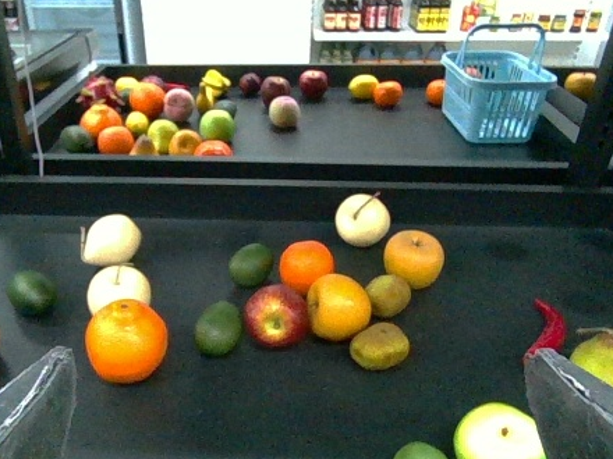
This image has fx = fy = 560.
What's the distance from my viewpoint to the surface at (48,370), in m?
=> Approx. 0.085 m.
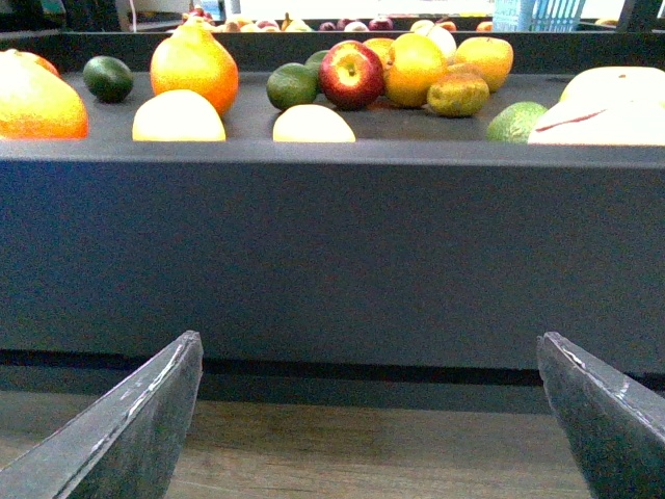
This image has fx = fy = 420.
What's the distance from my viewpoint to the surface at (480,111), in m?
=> Approx. 0.533 m.
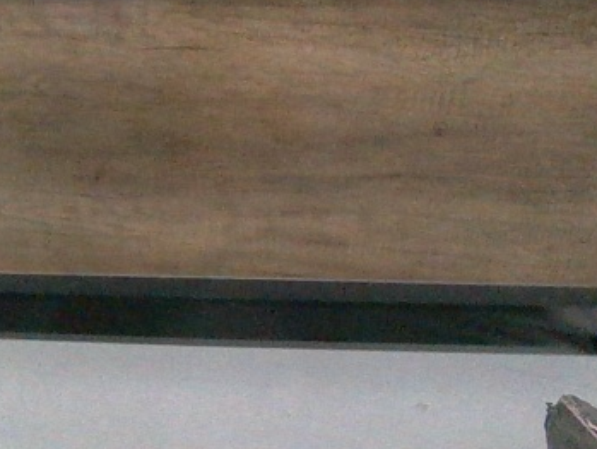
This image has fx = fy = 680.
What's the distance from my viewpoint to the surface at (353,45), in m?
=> Approx. 0.728 m.
